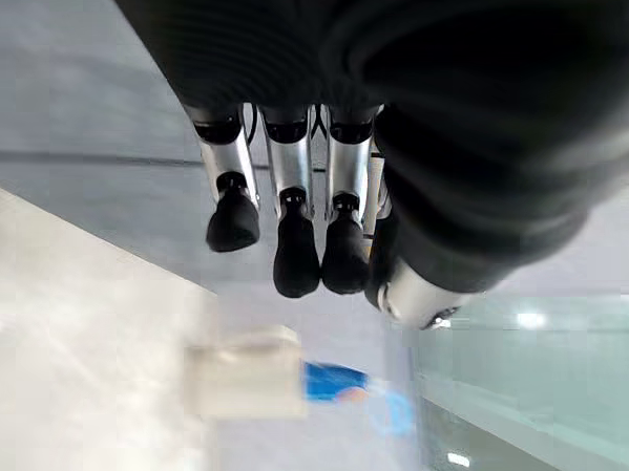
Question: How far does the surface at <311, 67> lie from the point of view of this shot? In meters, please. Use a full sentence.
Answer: From where the picture was taken, the surface at <311, 67> is about 0.067 m away.

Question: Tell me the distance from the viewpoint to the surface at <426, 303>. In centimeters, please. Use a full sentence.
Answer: From where the picture was taken, the surface at <426, 303> is about 10.9 cm away.

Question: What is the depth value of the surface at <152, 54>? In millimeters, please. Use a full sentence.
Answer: Measured from the camera, the surface at <152, 54> is 79 mm away.

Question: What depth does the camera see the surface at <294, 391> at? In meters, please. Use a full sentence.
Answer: In camera coordinates, the surface at <294, 391> has a depth of 0.354 m.

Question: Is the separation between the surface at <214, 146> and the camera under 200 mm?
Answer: yep

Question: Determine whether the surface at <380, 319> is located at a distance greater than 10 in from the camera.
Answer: yep

